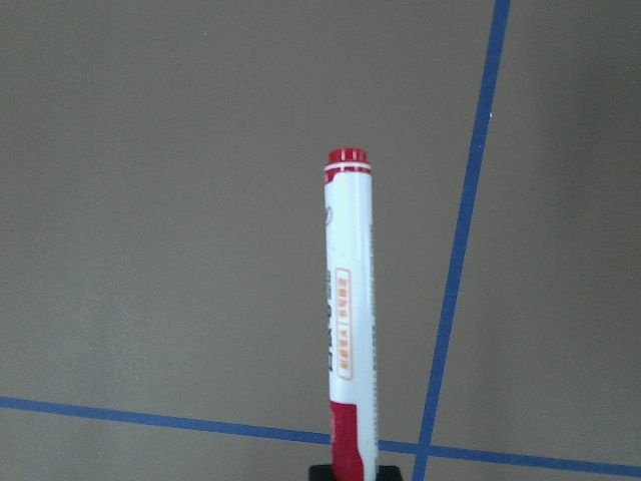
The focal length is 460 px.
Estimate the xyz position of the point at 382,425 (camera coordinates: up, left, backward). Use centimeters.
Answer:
(-15.0, -5.0, -38.1)

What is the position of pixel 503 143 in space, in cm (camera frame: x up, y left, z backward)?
(7.0, -13.0, -33.0)

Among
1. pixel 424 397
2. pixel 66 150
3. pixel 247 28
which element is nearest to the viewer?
pixel 247 28

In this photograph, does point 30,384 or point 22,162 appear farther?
point 30,384

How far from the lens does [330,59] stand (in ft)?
1.06

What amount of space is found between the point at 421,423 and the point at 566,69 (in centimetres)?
28.7

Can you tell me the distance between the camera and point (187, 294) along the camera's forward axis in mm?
361

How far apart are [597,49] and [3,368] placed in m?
0.51

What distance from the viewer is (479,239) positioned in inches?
13.60

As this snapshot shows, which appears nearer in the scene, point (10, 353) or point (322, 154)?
point (322, 154)

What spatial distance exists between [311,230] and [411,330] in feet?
0.36

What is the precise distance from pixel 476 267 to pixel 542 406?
13.1 centimetres

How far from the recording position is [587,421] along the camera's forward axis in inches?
14.74

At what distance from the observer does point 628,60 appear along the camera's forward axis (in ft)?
1.04

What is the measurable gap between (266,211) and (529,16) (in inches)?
8.84

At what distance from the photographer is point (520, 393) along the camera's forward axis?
1.217 ft

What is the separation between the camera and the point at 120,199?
34.7cm

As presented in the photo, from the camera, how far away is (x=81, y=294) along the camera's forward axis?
0.36 m

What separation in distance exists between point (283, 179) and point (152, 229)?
0.11 meters

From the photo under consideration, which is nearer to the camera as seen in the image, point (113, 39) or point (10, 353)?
point (113, 39)

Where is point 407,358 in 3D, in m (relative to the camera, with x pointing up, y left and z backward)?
(-0.091, -0.068, -0.368)

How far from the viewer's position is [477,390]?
372 mm

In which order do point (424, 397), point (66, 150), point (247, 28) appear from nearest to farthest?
point (247, 28)
point (66, 150)
point (424, 397)
